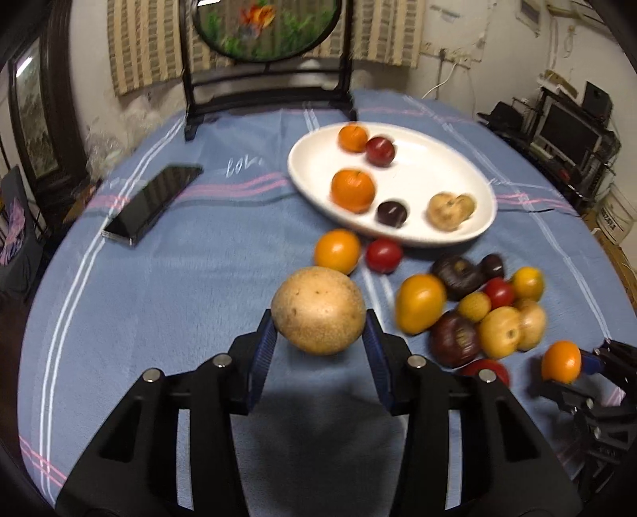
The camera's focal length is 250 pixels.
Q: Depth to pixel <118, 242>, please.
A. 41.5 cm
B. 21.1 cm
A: B.
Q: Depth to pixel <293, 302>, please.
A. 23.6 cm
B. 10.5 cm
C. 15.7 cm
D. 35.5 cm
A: B.
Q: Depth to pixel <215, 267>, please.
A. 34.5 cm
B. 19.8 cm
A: B.
